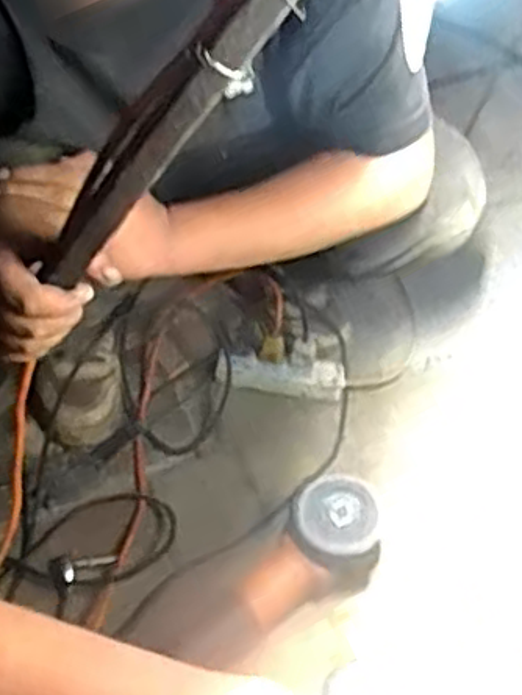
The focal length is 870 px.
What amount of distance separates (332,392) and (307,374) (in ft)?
0.133

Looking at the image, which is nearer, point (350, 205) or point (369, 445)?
point (350, 205)

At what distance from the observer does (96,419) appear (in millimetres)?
1048

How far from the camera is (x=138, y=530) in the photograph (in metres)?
1.027

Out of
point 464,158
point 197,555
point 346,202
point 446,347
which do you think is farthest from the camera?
point 446,347

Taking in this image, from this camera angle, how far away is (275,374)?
1131 mm

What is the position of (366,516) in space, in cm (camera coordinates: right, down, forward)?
(11.2, 18.0, 92.2)

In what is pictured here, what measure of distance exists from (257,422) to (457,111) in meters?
0.752

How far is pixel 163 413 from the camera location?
1.127 meters

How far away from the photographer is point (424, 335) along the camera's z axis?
122.1 centimetres

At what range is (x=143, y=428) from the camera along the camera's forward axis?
1.089 metres

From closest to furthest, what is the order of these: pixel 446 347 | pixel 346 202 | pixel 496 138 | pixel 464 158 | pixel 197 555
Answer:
pixel 346 202, pixel 464 158, pixel 197 555, pixel 446 347, pixel 496 138

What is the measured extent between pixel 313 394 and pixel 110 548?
320mm

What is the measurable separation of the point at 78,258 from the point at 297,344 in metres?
0.592

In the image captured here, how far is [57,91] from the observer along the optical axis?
0.755 meters

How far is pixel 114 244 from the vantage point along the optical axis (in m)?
0.754

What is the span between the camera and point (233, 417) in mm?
1103

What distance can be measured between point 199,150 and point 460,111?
0.784 meters

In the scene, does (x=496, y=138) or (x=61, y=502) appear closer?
(x=61, y=502)

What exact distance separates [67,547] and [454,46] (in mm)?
1145

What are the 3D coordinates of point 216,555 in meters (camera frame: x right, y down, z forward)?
(-0.051, 0.241, 1.004)

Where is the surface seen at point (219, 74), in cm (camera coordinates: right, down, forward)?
(-2.0, -13.6, 44.0)

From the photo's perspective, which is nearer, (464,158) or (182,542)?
(464,158)
